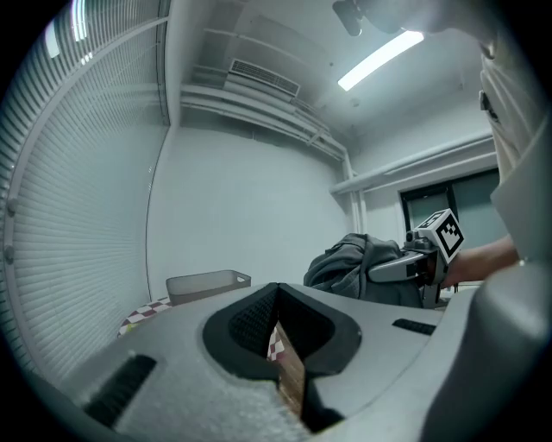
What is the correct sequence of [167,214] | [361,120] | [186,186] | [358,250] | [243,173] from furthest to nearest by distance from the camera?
[361,120]
[243,173]
[186,186]
[167,214]
[358,250]

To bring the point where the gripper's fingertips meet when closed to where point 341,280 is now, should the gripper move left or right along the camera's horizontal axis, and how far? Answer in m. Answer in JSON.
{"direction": "right", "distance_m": 0.089}

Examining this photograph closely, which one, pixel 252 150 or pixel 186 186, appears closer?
pixel 186 186

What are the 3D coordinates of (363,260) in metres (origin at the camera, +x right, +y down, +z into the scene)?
(0.135, 0.063, 0.176)

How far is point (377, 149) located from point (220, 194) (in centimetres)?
275.8

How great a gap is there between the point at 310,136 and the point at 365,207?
5.207 feet

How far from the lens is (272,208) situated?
5.881 feet

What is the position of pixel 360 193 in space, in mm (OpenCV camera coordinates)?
(1571, -491, 2184)

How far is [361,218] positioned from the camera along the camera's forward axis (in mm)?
2143

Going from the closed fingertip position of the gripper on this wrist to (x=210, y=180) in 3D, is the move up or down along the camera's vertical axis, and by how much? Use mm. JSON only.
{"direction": "up", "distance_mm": 527}

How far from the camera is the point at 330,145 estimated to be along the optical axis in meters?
2.167

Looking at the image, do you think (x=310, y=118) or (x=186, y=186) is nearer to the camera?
(x=186, y=186)

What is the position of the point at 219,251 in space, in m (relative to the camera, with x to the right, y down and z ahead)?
(-0.650, 0.363, 1.391)

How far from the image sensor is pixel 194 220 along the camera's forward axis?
1.309 meters

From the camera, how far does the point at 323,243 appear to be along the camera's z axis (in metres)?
2.151

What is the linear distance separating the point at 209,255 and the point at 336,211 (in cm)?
232.7

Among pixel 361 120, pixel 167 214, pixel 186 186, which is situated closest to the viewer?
pixel 167 214

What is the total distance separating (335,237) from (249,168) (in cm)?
190.8

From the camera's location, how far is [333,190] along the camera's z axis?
240.5 cm

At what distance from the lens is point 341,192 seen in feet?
7.666

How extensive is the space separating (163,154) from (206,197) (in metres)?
0.689

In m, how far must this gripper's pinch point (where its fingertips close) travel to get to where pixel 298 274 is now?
1.914

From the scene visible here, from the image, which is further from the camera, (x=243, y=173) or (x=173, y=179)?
(x=243, y=173)

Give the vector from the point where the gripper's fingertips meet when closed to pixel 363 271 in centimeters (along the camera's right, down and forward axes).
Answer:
(12.5, 2.6, 6.0)

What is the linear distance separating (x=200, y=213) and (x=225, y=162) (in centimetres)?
73.8

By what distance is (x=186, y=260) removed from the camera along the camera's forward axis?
3.959 ft

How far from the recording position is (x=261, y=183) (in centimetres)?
176.8
